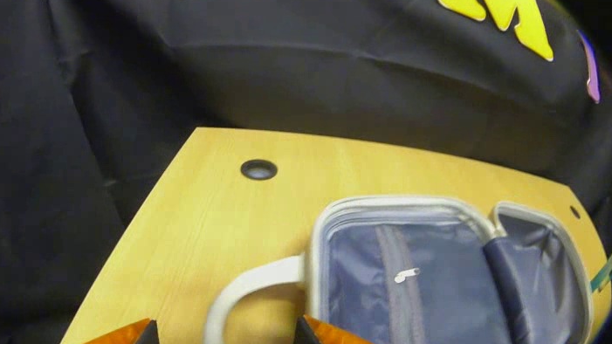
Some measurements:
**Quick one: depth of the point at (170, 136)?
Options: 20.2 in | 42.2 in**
20.2 in

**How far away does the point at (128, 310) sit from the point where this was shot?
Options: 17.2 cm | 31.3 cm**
17.2 cm

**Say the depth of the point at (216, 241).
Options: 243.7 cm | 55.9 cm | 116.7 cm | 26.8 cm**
26.8 cm

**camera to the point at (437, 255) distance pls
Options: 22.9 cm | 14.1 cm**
22.9 cm

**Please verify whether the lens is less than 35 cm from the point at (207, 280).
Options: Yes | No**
Yes

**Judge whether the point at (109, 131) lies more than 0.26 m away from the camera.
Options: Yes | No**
Yes

